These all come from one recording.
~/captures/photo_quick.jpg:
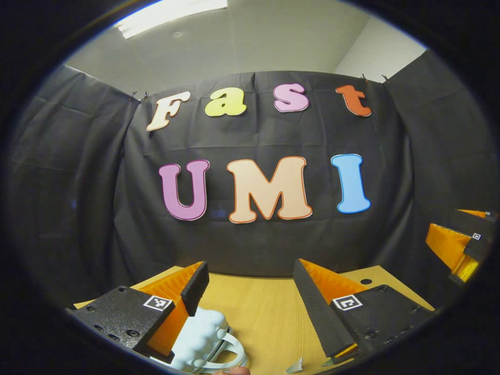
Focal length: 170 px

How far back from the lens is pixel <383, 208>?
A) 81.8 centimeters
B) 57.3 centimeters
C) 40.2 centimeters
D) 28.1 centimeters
B)
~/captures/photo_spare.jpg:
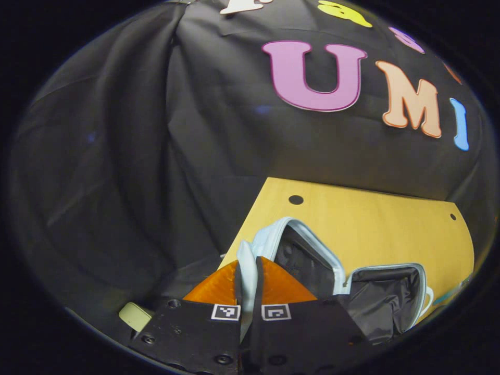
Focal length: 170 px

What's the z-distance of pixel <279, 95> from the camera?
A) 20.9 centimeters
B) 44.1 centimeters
B)
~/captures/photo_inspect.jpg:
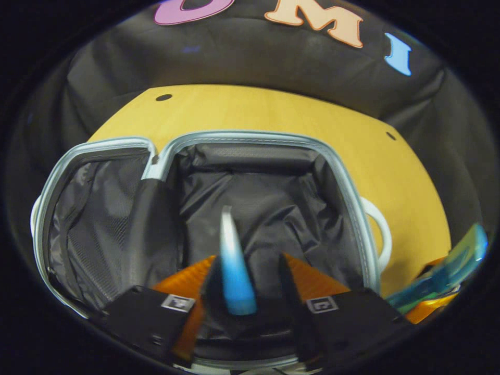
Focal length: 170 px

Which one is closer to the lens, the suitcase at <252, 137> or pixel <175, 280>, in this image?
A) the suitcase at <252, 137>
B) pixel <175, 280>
B)
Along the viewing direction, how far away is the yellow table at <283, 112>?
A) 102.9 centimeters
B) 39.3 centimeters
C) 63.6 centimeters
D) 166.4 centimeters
B)
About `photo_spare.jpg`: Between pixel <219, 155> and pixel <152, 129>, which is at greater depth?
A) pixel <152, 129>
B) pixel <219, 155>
B)
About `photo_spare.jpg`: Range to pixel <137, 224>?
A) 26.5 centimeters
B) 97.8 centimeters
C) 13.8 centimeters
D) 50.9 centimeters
D)
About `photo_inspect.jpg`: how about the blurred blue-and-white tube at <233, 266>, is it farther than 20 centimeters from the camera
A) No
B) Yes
A)
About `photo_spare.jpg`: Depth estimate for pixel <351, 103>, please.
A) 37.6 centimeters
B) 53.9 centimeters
A)
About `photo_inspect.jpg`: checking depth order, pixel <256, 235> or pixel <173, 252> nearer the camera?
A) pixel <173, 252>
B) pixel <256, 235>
A)
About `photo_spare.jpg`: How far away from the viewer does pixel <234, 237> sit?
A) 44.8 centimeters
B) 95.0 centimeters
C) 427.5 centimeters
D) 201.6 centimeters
B)
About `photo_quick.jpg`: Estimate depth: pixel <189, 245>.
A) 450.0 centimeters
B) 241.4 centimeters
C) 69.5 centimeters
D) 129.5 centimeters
C)
